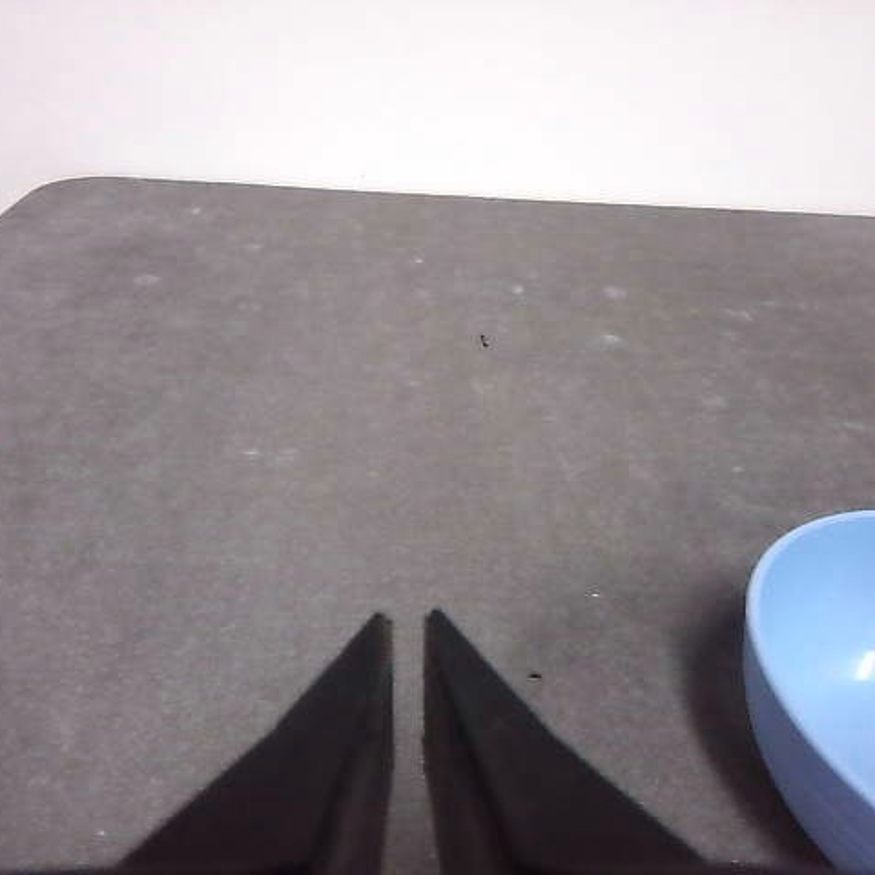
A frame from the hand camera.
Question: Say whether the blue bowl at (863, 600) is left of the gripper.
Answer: Nope.

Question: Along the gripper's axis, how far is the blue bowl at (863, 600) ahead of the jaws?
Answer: That'd be 12.7 centimeters.

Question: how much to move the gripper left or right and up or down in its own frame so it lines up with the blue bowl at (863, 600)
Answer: Shift 14.5 centimeters to the right and 7.1 centimeters down.

